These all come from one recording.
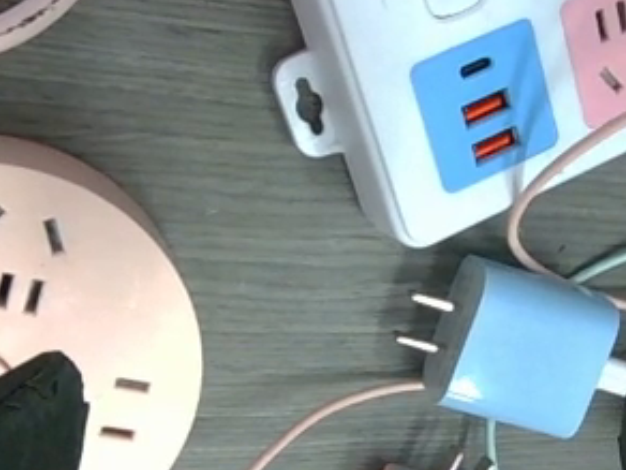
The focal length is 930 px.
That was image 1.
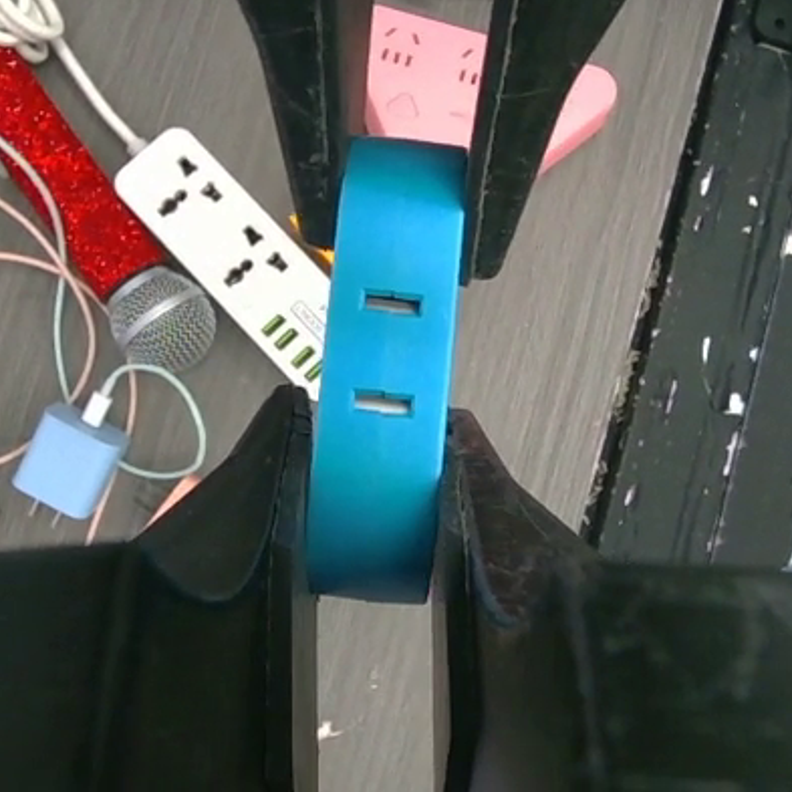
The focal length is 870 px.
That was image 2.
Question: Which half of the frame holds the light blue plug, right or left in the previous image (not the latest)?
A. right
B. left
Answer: A

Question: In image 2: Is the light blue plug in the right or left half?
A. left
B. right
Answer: A

